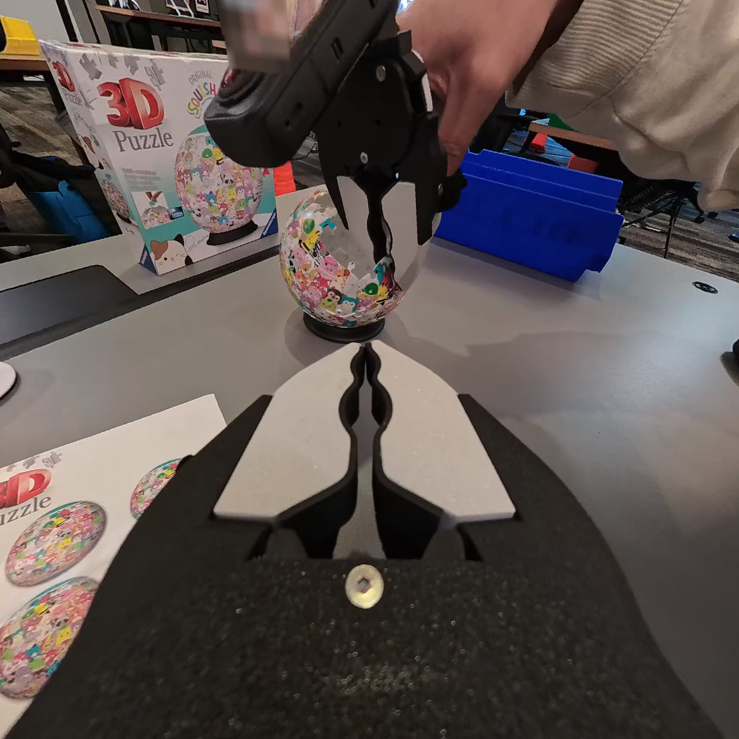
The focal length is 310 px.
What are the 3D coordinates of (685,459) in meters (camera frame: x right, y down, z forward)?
(0.269, 0.076, 0.268)

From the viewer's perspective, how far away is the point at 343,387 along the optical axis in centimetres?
9.8

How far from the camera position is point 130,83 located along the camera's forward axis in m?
0.273

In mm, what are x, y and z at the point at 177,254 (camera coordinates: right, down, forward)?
(-234, -141, 380)

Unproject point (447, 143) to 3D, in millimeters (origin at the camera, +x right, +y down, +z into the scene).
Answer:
(50, -147, 203)

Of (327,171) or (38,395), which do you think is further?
(38,395)

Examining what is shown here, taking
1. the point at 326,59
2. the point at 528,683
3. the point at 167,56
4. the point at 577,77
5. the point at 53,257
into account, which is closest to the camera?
the point at 528,683

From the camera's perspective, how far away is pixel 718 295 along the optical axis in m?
0.493

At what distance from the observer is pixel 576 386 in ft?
1.041

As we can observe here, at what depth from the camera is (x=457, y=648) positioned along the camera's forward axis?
4.3 centimetres

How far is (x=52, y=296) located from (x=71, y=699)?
1.403 ft

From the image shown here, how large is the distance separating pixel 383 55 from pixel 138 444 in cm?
28.0

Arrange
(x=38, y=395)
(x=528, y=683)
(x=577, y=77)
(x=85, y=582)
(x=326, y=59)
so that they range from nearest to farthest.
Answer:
(x=528, y=683) < (x=326, y=59) < (x=85, y=582) < (x=577, y=77) < (x=38, y=395)

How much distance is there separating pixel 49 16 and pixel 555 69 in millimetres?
6787

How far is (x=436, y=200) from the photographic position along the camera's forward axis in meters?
0.192

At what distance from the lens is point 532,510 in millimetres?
64

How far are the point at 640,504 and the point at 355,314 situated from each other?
266 mm

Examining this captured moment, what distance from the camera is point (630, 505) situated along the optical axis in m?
0.235

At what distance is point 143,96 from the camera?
285 millimetres

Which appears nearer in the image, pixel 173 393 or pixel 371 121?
pixel 371 121

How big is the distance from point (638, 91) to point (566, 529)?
0.265 metres

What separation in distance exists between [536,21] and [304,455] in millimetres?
252

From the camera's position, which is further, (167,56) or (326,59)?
(167,56)
